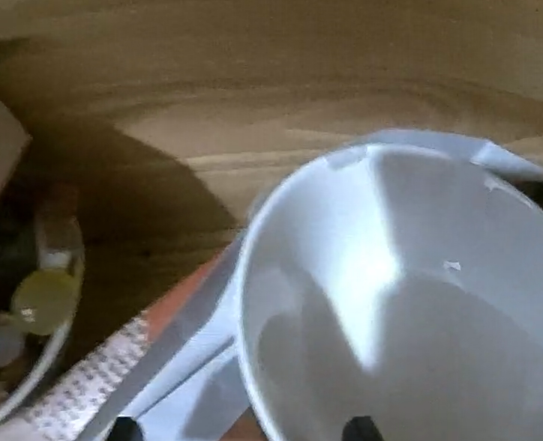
how far away is the white bowl at (433, 328) from the camera in this shot
(in inches)
=> Depth: 7 inches.
Could you estimate how far the spot at pixel (490, 92) is from the camera? (in inches)
=> The camera is 7 inches from the spot at pixel (490, 92).
How far does the camera sit from the spot at pixel (439, 209)? (in inches)
=> It's about 7 inches away.
please estimate depth for the spot at pixel (195, 117)
(in inches)
=> It's 6 inches away.
please estimate depth for the spot at pixel (523, 304)
(in inches)
=> The depth is 6 inches.
